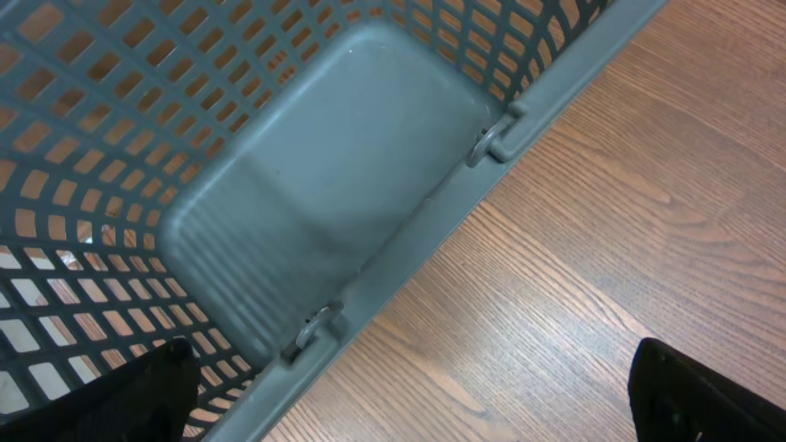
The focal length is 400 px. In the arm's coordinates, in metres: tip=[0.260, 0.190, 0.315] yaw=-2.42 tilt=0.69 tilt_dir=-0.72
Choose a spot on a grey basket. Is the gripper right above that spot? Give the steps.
Grey basket: at (258, 146)
Spot straight below the gripper: (427, 327)
Offset right in the image ≈ -0.187 m
Offset up in the image ≈ 0.194 m
Image right, in the arm's axes = (cos(yaw), sin(yaw)) = (cos(-2.42), sin(-2.42)) = (-0.751, -0.661)
Image up, in the arm's axes = (-sin(yaw), cos(yaw)) = (0.661, -0.751)
Move = offset right × image right + offset up × image up = -0.187 × (-0.751, -0.661) + 0.194 × (0.661, -0.751) = (0.269, -0.022) m
New position = tip + move = (0.260, 0.190) + (0.269, -0.022) = (0.529, 0.168) m
Length of the move = √(0.269² + (-0.022)²) = 0.270 m
Lined up (within 0.02 m)? 0.270 ≥ 0.02, so no
